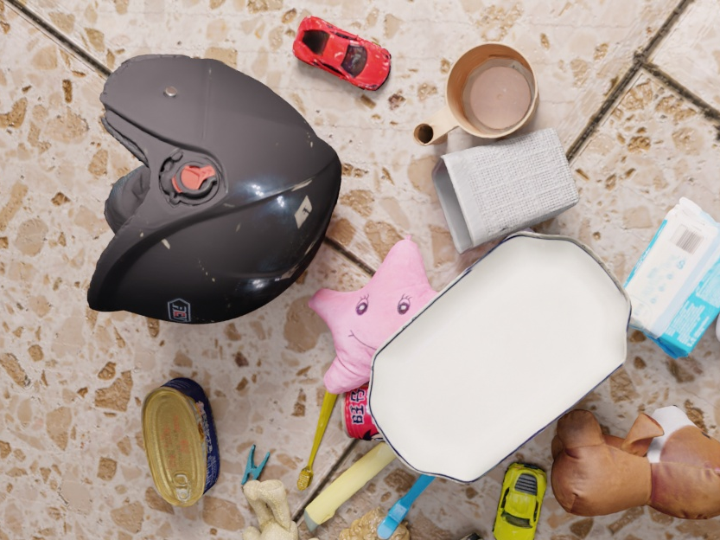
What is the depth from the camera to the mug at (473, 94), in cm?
76.6
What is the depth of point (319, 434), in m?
0.91
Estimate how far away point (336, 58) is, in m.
0.81
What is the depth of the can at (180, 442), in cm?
94.6
